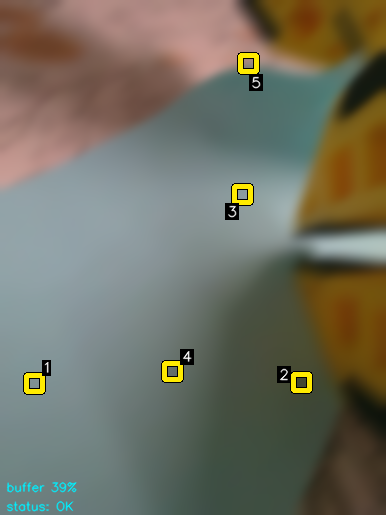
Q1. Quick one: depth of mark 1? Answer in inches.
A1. Relative to the camera, mark 1 sits at a depth of 2.3 inches.

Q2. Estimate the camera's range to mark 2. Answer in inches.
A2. The camera is separated from mark 2 by 2.8 inches.

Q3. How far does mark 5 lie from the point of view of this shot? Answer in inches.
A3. Seen from the camera, mark 5 lies at a depth of 7.8 inches.

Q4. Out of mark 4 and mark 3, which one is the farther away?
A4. In terms of distance to the camera, between mark 4 and mark 3 the larger belongs to mark 3.

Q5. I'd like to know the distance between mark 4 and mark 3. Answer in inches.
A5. Measured point to point, mark 4 and mark 3 are 2.7 inches apart.

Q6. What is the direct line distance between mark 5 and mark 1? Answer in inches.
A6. The distance separating mark 5 and mark 1 is roughly 8.3 inches.

